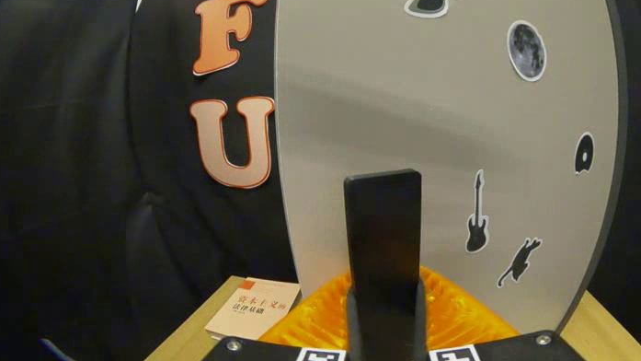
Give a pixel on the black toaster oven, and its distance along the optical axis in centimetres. I can't find the black toaster oven in this picture.
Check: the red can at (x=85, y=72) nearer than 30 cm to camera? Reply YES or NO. There isn't a red can in this view.
